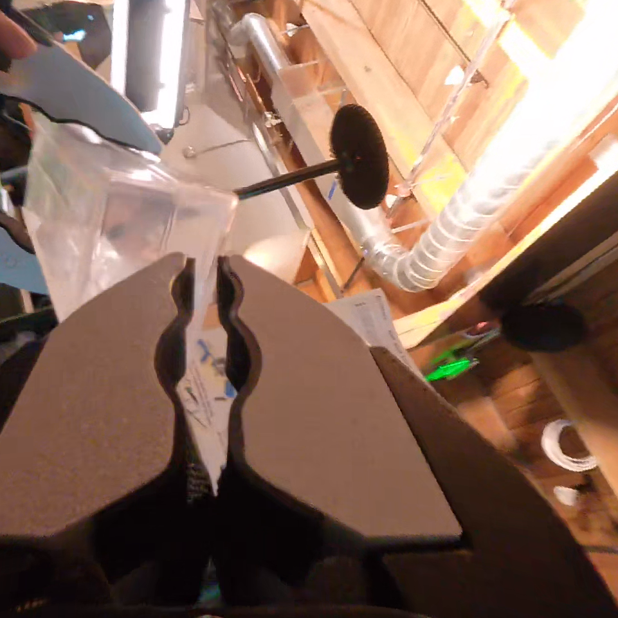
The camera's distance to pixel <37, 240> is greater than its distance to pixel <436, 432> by 98 millimetres.
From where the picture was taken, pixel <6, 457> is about 67 millimetres away.
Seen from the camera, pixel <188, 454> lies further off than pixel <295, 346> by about 314 millimetres.
